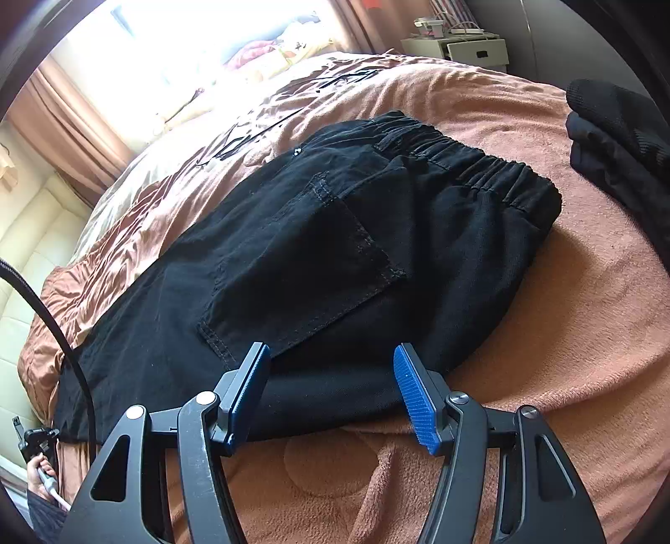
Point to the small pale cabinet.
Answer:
(461, 48)

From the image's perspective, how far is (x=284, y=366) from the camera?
159mm

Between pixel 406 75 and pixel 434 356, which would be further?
pixel 406 75

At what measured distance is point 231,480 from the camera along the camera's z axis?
14.5 cm

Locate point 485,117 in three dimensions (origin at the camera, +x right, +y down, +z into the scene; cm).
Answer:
(18.2, -19.6, 22.3)

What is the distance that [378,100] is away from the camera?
28.5cm

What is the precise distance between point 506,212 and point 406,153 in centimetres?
10.3

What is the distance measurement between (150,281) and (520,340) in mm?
425

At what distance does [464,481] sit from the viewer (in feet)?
0.14

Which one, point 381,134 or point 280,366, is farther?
point 381,134

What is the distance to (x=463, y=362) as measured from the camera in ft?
0.44

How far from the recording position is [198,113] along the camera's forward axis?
3.373 ft

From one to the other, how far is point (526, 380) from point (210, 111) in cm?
144.3

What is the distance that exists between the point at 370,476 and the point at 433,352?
80 mm

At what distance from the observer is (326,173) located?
20.8cm

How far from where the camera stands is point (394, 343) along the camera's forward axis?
0.457 ft

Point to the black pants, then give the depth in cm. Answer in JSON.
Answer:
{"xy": [318, 260], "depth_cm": 16.7}

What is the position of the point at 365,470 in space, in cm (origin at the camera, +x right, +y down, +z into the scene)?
(2.0, 10.5, 12.3)

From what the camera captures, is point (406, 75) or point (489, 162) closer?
point (489, 162)
